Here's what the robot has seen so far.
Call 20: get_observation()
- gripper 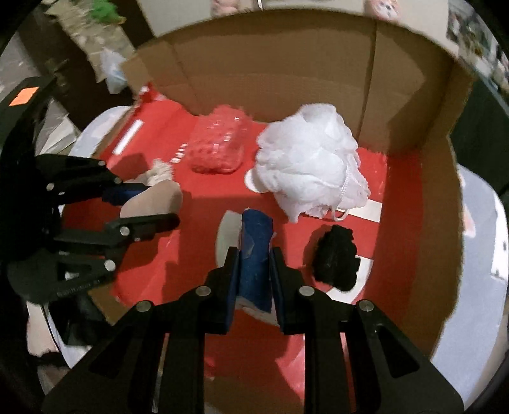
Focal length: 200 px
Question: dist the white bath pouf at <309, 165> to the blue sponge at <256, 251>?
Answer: 2.6 inches

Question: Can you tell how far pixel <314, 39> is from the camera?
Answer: 4.3 inches

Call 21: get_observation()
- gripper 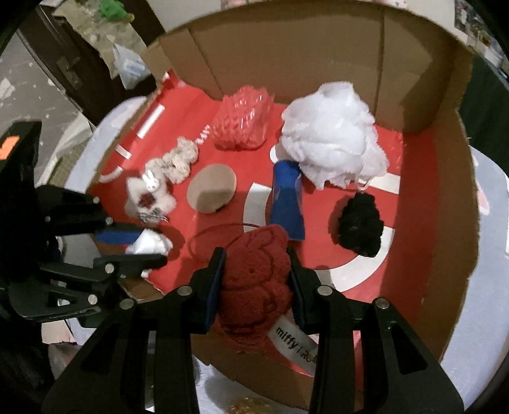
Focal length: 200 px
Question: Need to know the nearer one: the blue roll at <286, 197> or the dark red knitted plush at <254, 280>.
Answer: the dark red knitted plush

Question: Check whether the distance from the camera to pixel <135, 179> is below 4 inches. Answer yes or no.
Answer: no

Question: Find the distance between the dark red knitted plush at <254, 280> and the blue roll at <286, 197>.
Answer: 3.3 inches

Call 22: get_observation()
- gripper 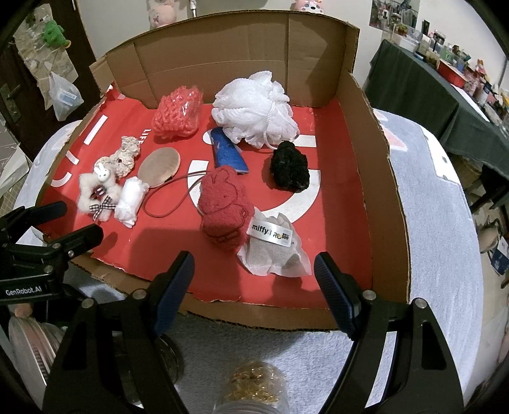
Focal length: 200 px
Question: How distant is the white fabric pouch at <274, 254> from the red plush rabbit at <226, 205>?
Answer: 2.0 inches

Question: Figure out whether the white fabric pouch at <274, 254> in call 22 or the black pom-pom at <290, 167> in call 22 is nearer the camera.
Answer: the white fabric pouch

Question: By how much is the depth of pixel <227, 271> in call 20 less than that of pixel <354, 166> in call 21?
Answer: 1.2 inches

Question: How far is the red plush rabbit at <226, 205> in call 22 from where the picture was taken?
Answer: 5.6 inches

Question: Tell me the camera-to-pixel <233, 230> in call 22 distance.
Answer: 5.4 inches

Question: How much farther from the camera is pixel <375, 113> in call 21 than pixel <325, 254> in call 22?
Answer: 2.4 inches

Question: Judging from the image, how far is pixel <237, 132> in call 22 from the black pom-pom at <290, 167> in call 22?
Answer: 2.6 inches

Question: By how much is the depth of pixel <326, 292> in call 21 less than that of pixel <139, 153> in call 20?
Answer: 6.0 inches

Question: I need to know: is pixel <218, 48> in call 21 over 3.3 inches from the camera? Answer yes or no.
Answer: yes

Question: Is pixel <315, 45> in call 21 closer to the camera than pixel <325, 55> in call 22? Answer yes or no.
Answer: yes

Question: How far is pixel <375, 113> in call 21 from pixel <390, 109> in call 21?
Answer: 0.7 inches

